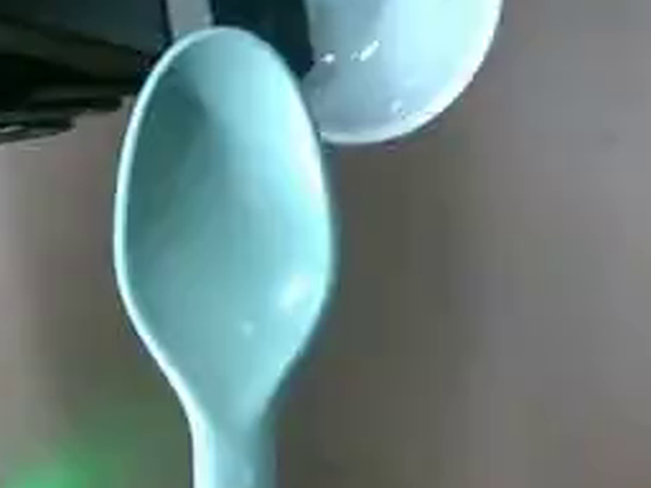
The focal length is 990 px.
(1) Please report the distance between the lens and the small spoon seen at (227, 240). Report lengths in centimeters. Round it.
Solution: 15 centimeters.
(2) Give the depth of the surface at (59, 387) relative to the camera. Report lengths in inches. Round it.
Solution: 24 inches.
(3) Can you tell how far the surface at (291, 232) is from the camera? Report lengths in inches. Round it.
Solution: 6 inches.
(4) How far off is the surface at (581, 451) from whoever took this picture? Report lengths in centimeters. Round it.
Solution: 43 centimeters.
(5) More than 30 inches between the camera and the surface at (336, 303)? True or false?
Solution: False.
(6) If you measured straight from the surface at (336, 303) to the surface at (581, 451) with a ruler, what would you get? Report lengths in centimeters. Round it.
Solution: 13 centimeters.
